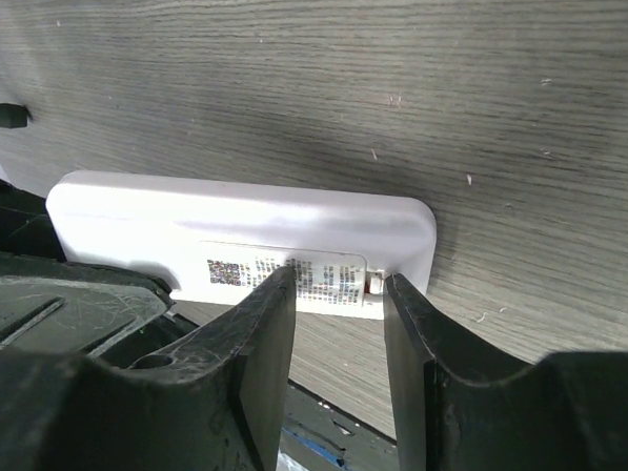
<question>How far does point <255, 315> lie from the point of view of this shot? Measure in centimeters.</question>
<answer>10.3</answer>
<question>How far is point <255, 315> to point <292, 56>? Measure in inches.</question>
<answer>3.8</answer>
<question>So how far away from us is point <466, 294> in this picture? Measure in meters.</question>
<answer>0.162</answer>
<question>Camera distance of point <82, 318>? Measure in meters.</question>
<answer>0.167</answer>
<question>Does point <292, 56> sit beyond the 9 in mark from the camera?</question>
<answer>no</answer>
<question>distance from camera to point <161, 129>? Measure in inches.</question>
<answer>9.5</answer>
